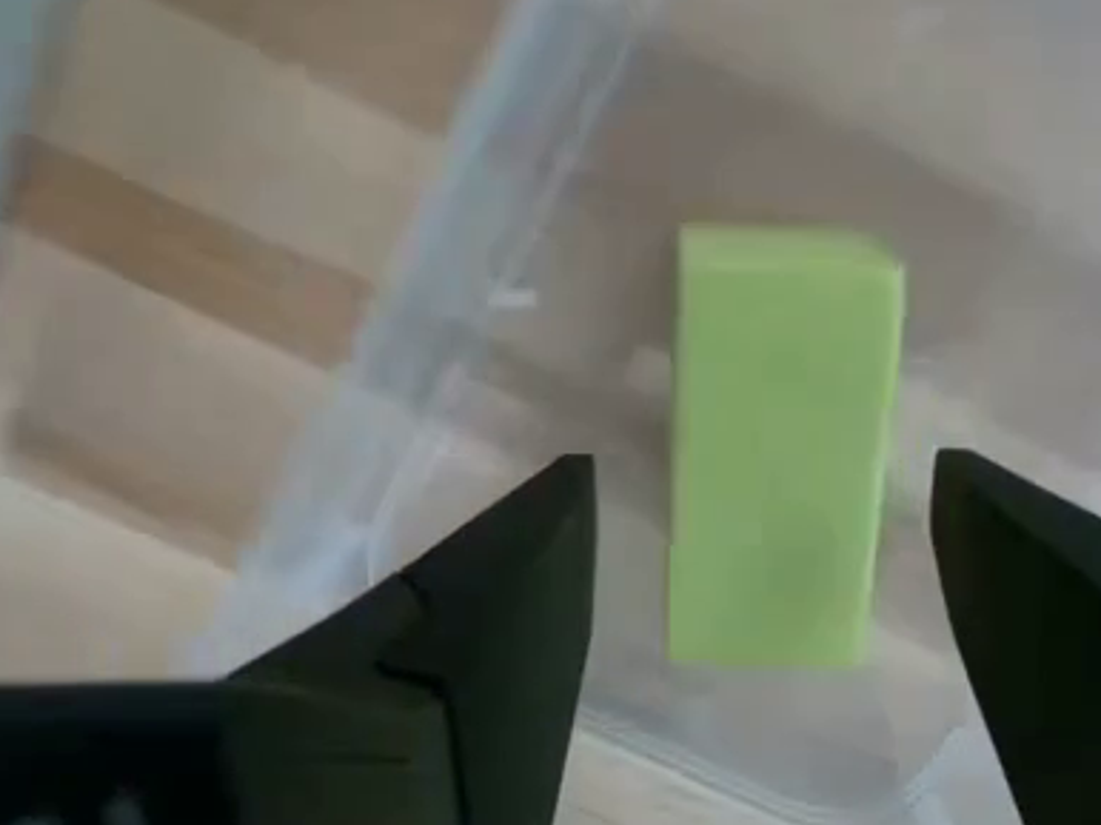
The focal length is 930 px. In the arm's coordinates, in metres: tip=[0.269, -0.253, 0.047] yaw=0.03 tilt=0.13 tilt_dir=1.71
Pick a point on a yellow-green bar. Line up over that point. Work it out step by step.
Yellow-green bar: at (782, 443)
Going straight down, the gripper lands at: (767, 435)
Gap right in the picture ≈ 0.002 m
Gap up in the picture ≈ -0.001 m
Picture right, in the arm's axes = (cos(yaw), sin(yaw)) = (cos(0.03), sin(0.03)) = (1.000, 0.030)
Picture up, in the arm's axes = (-sin(yaw), cos(yaw)) = (-0.030, 1.000)
Move = gap right × picture right + gap up × picture up = 0.002 × (1.000, 0.030) + (-0.001) × (-0.030, 1.000) = (0.002, -0.001) m
Goal = tip + move = (0.269, -0.253) + (0.002, -0.001) = (0.271, -0.254) m
Length of the move = √(0.002² + (-0.001)²) = 0.002 m
Lined up before moving (within 0.02 m)? 0.002 < 0.02, so yes
